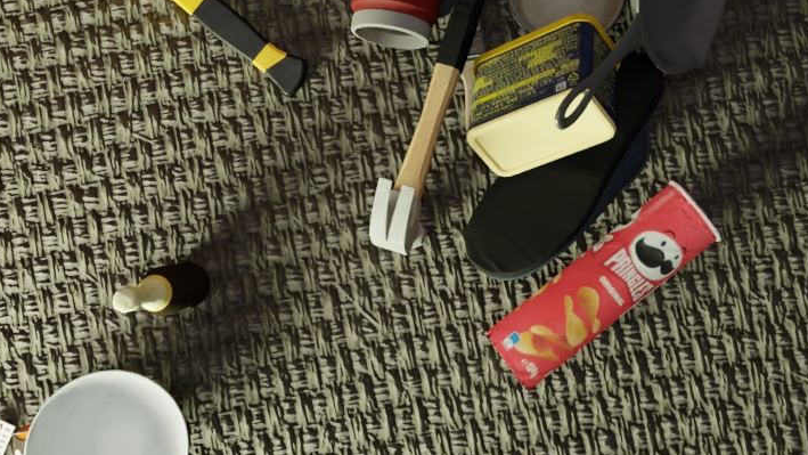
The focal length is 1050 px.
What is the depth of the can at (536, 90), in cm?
96.8
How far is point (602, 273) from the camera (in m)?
0.955
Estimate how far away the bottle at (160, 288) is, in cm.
95.3
